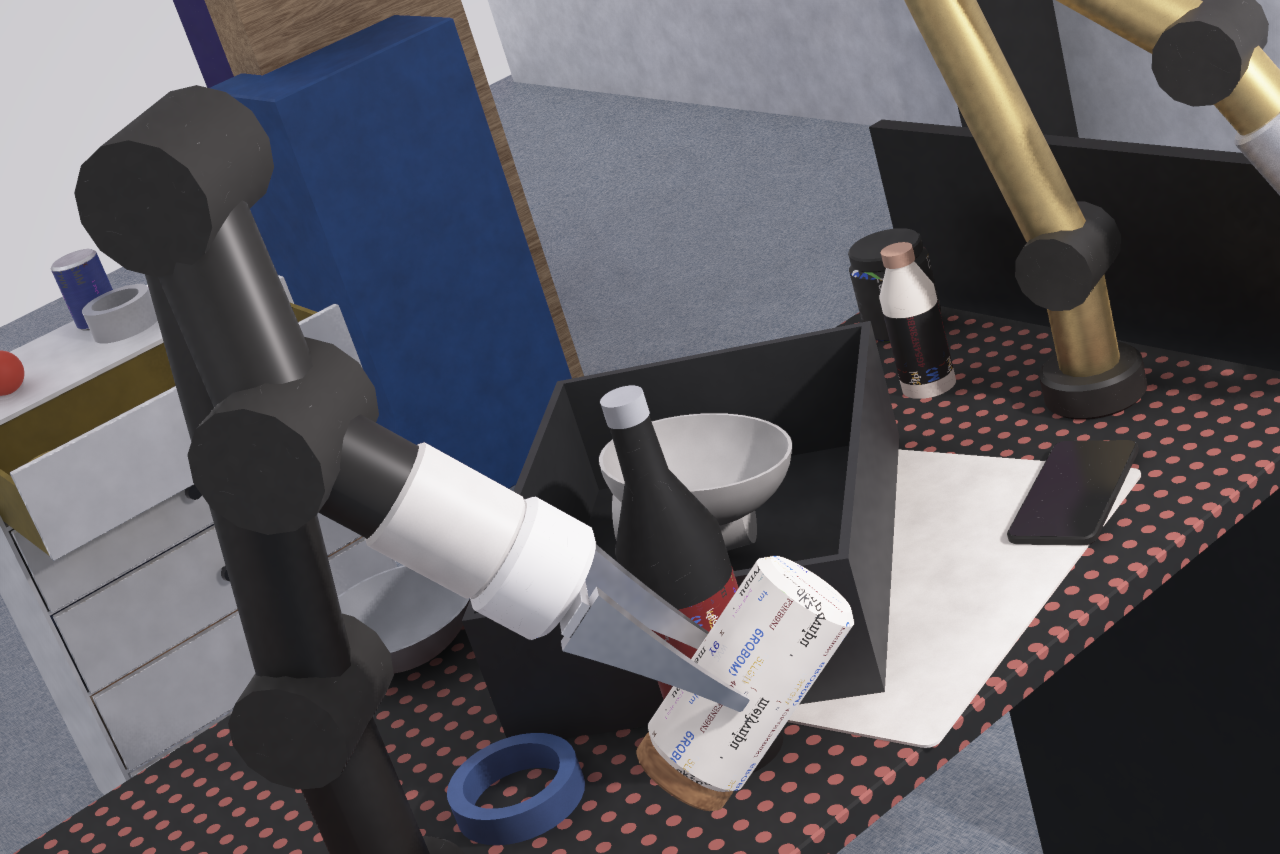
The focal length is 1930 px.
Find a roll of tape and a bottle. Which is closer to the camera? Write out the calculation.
Roll of tape: at (528, 811), depth: about 139.8 cm
Bottle: at (914, 325), depth: about 180.8 cm
Depths: 139.8 < 180.8
Closer: roll of tape
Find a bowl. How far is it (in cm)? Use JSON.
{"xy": [717, 460], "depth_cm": 164.7}
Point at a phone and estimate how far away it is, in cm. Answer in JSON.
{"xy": [1073, 493], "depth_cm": 159.6}
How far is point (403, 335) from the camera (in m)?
3.625
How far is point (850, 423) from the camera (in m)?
1.779
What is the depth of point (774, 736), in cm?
118.0
